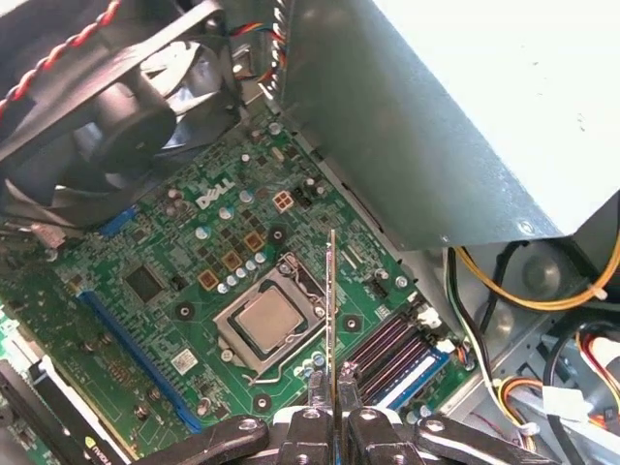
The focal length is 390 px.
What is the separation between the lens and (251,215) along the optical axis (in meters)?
0.250

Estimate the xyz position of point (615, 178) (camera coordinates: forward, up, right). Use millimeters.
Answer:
(122, 19, 99)

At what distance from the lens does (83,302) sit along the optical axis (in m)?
0.220

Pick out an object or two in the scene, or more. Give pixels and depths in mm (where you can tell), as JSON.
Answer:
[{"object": "socket", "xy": [267, 320], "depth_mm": 240}, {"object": "metal power-supply box", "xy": [436, 116], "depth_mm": 132}, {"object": "stick", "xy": [332, 310]}, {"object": "black fan", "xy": [107, 116], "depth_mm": 129}]

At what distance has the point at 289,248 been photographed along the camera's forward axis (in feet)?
0.824

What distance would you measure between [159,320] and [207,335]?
31 millimetres

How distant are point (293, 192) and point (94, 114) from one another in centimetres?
13.6

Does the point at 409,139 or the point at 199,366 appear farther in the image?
the point at 199,366

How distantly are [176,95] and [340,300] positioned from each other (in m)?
0.156

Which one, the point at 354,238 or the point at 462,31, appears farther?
the point at 354,238

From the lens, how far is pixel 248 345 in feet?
0.785

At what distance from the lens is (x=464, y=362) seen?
0.813 ft

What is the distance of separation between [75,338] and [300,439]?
0.150 meters

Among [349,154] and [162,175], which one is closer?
[162,175]

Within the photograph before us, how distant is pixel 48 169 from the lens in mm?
136

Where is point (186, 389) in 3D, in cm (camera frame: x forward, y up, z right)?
(23.7, -9.4, -7.6)

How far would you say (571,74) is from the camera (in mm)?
123

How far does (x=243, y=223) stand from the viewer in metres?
0.249
